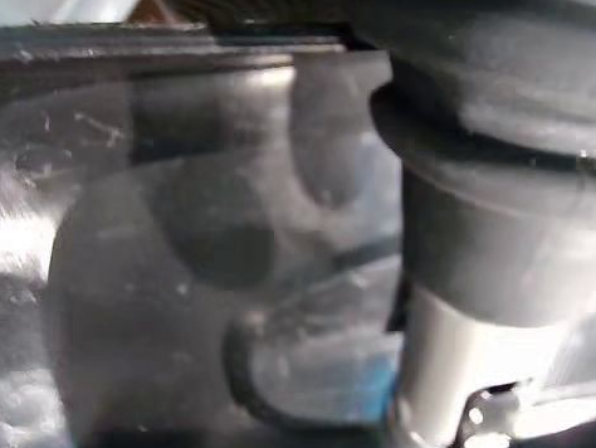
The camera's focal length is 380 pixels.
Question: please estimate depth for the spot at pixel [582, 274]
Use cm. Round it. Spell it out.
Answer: Eight centimetres.

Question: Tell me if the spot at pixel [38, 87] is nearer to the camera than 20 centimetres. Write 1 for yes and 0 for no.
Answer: 1

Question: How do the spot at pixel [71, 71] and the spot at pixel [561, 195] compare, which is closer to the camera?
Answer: The spot at pixel [561, 195].

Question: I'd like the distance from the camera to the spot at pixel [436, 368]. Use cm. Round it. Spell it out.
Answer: Eleven centimetres.

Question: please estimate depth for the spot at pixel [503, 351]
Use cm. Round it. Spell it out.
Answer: Ten centimetres.

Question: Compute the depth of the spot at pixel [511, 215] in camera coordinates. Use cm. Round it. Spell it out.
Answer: Seven centimetres.

